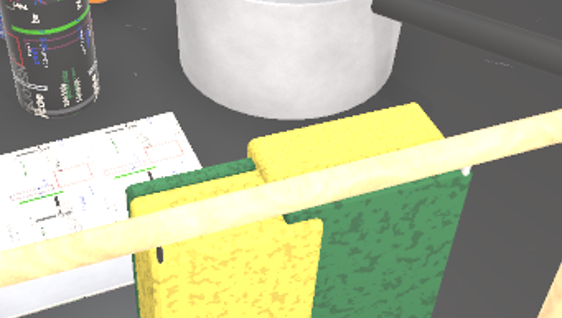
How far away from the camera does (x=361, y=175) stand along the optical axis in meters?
0.277

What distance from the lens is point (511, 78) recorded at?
0.762 m

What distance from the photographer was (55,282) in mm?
545

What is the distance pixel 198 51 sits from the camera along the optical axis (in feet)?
2.296

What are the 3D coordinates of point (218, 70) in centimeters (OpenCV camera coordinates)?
(-5.2, -7.4, 69.4)

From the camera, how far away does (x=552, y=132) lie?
0.981 ft

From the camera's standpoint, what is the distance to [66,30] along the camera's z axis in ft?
2.083

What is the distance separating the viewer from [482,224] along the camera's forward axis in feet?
2.091

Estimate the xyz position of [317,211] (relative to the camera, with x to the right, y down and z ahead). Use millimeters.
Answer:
(12, 18, 287)

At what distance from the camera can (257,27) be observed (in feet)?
2.115

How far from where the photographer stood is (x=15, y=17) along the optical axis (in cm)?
61.9

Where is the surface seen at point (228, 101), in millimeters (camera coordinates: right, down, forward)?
(-45, -49, 711)
